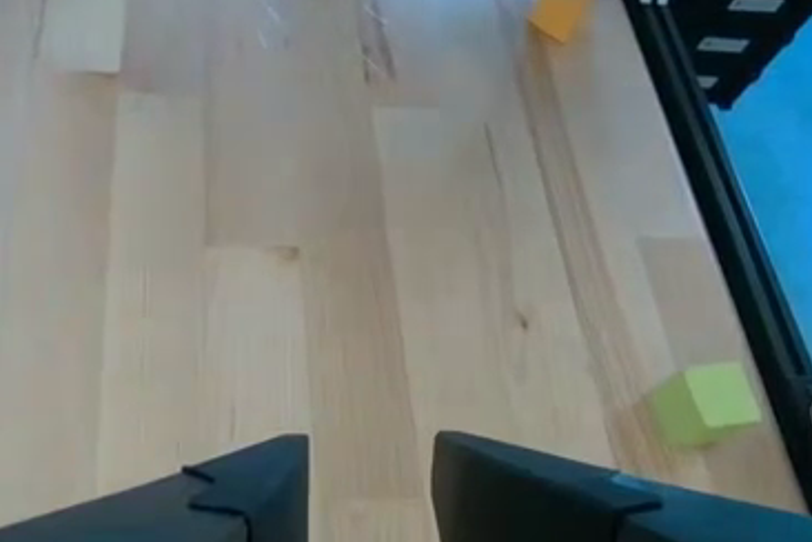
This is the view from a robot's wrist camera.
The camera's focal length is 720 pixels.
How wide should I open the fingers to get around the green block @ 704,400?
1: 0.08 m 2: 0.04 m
2
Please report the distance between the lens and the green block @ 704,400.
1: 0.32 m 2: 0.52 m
1
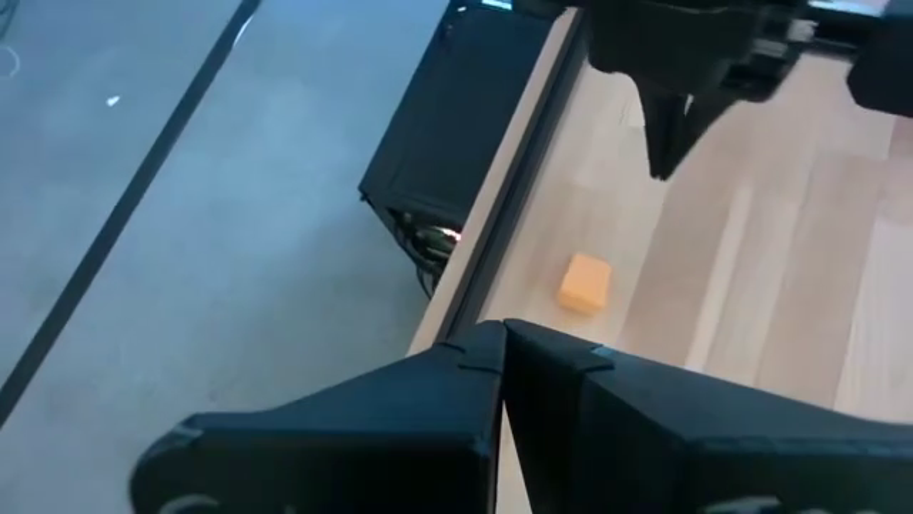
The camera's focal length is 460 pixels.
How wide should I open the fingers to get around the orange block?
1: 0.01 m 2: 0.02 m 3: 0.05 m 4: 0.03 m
4
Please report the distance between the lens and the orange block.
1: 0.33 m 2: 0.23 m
1
